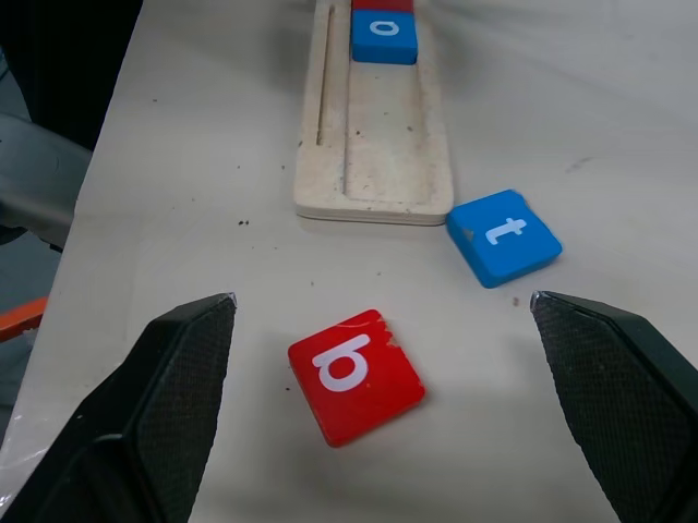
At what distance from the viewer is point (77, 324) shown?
0.418ft

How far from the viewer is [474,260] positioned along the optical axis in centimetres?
14.2

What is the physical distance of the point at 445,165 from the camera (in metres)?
0.16

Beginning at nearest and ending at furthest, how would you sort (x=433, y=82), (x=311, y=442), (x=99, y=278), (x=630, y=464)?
(x=630, y=464) → (x=311, y=442) → (x=99, y=278) → (x=433, y=82)

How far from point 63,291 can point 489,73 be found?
7.74 inches

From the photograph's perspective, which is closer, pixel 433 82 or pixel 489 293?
pixel 489 293

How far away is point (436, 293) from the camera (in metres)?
0.14

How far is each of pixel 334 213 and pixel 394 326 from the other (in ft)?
0.15

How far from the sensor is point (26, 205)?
0.34 m

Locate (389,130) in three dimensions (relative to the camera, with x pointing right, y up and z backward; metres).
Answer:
(0.019, 0.053, -0.174)

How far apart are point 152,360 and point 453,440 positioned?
81 mm

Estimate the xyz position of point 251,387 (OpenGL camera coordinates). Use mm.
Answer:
(-25, -34, -117)

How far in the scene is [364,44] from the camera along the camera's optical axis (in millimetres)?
193

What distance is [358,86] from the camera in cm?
18.7

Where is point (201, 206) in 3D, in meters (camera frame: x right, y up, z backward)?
(-0.051, 0.020, -0.153)

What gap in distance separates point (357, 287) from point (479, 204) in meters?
0.05

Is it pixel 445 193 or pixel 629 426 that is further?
pixel 445 193

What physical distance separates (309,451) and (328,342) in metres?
0.03

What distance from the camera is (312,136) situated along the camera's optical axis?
0.551 feet

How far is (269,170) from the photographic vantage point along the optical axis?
16.3 centimetres

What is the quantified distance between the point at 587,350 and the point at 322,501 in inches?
2.74

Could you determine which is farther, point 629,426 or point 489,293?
point 489,293

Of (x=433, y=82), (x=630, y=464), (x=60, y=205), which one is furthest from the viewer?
(x=60, y=205)
